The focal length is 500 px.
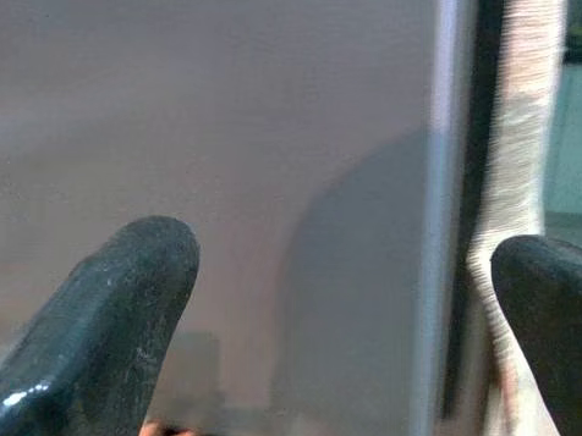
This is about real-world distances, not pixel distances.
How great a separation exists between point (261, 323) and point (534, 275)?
232mm

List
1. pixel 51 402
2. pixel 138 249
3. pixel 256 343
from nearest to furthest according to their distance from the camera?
pixel 51 402
pixel 138 249
pixel 256 343

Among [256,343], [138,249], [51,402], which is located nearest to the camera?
[51,402]

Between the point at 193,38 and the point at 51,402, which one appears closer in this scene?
the point at 51,402

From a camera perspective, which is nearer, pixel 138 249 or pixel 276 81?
pixel 138 249

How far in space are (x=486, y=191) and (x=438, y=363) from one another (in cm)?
10.7

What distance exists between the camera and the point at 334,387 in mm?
309

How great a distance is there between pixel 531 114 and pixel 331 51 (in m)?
0.092

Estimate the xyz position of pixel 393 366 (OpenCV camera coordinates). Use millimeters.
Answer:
(59, 87, 290)

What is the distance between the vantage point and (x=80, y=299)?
66mm

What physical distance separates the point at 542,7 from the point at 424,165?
81 millimetres

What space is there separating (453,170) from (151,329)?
0.186 m

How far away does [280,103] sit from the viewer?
0.240 m

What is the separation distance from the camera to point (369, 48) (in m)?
0.218

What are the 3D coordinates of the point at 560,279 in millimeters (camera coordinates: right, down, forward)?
(43, 10, 79)

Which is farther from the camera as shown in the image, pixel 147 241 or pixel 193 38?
pixel 193 38

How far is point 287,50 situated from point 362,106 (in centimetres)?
4.3

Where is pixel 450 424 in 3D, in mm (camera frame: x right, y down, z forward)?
(95, 123, 297)

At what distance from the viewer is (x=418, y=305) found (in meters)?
0.268

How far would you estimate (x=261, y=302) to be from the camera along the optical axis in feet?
0.973

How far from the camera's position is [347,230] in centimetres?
26.0

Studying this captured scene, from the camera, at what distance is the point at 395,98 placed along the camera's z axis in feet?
0.737

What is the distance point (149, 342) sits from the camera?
79 millimetres
